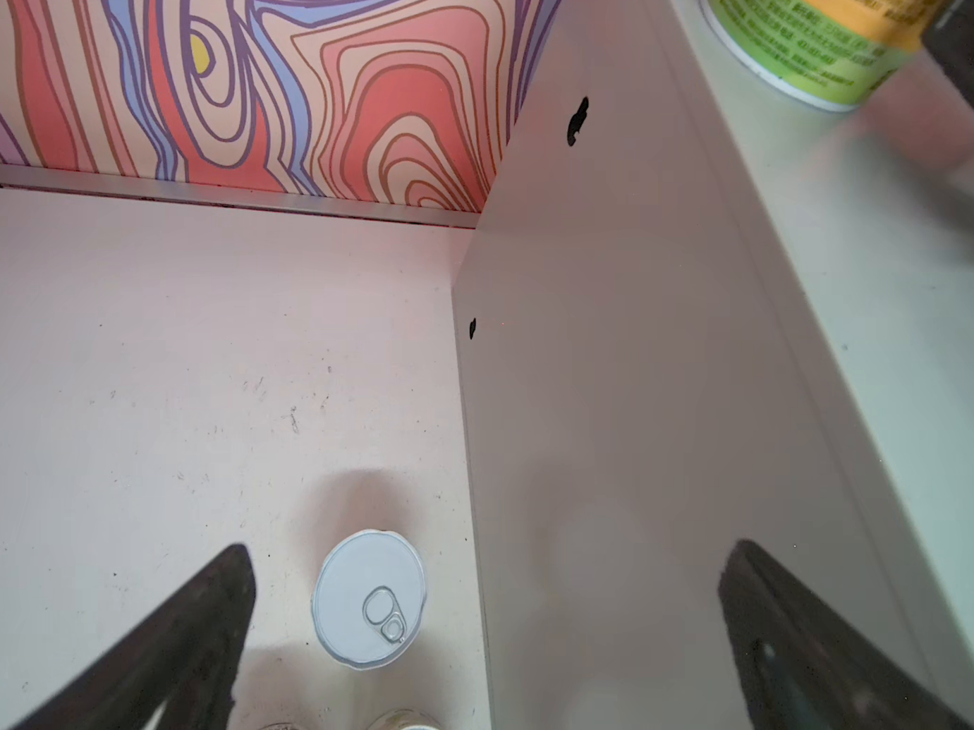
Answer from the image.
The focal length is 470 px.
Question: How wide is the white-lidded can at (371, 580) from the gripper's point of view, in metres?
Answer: 0.071 m

